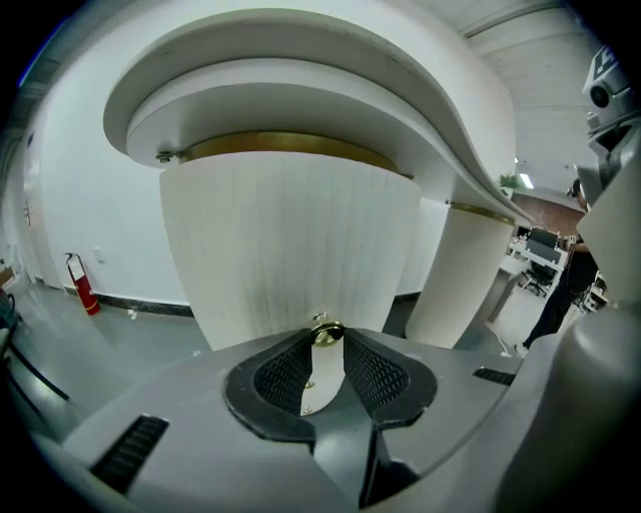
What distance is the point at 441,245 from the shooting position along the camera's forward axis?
0.559 meters

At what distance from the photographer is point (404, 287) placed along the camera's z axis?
0.998 meters

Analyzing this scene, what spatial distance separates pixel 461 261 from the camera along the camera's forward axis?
48.2 centimetres

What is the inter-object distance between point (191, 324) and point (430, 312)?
1265 millimetres

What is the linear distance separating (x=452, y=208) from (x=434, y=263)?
9.79 inches

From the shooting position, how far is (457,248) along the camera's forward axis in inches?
19.45

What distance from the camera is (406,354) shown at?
0.210ft

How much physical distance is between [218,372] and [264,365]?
0.023m

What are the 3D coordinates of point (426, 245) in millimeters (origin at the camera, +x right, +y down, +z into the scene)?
(647, -64, 869)

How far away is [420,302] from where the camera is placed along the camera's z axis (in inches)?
26.24

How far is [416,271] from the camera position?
94.8cm

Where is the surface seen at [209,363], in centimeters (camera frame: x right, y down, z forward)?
(-5.8, 5.4, 5.6)

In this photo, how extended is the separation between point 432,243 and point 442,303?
0.480 metres

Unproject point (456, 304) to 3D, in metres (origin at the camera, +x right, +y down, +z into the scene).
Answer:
(0.516, 0.190, 0.474)

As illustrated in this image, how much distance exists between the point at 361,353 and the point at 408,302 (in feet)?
3.563

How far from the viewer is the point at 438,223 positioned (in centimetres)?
80.9

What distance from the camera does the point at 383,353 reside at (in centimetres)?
6.9
